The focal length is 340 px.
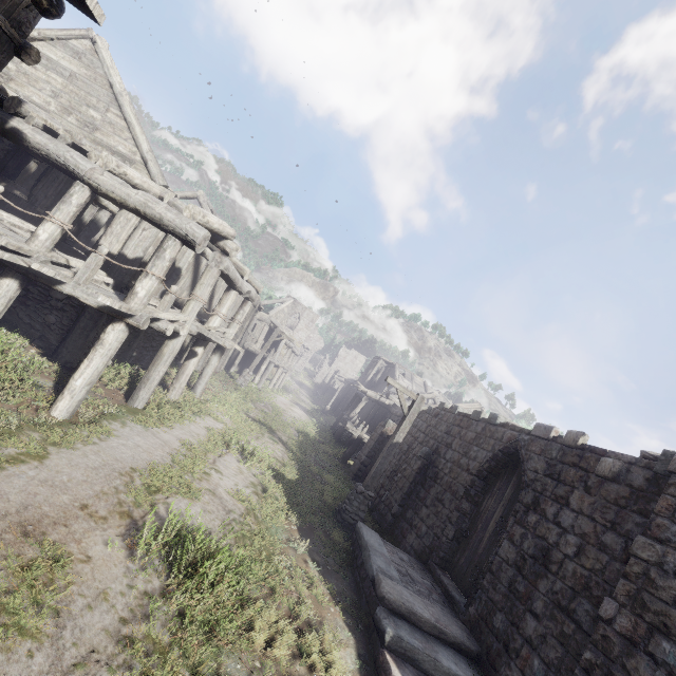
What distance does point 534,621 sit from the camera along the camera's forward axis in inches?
243

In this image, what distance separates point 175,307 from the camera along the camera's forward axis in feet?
38.7

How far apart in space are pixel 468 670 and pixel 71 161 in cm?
1316

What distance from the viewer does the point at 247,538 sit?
256 inches

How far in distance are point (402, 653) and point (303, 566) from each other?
89.8 inches

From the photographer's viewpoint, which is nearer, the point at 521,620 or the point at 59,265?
the point at 521,620

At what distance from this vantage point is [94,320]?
920 centimetres

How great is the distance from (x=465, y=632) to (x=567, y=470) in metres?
4.01

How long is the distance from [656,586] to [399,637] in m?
3.91

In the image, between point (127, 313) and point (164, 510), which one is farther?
point (127, 313)

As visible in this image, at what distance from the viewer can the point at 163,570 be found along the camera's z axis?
4.43 metres

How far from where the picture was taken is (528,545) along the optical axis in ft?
23.6

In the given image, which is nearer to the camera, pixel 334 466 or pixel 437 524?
pixel 437 524

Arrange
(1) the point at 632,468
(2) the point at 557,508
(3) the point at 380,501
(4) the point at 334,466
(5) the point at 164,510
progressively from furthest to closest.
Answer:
(4) the point at 334,466 → (3) the point at 380,501 → (2) the point at 557,508 → (1) the point at 632,468 → (5) the point at 164,510

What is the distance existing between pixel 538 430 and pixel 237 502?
296 inches

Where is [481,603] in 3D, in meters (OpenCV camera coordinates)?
(3.13, 5.81, 7.39)

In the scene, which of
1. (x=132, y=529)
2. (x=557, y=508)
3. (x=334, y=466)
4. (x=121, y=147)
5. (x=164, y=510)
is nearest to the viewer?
(x=132, y=529)

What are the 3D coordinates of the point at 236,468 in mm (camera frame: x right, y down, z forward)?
(-2749, 3519, 9117)

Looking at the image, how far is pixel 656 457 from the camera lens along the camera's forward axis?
6031 mm

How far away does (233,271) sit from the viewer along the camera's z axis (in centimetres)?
1093

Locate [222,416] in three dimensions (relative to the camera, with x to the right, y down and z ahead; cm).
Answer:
(-437, 297, 1276)

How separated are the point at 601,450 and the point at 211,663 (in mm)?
7673

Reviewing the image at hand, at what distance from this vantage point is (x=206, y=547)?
17.0ft
